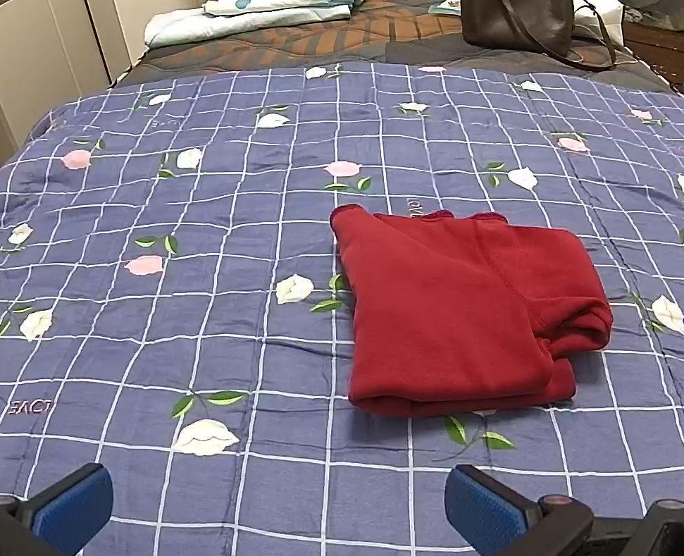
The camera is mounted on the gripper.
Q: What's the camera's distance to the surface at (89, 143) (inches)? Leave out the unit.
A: 32.6
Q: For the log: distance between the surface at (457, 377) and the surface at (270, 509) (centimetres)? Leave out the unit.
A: 18.6
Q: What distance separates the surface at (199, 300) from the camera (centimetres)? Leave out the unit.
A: 56.8
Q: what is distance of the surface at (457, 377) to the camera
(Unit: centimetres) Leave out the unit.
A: 41.9
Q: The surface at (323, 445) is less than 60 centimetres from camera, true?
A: Yep.
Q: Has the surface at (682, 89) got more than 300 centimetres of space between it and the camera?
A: Nope.
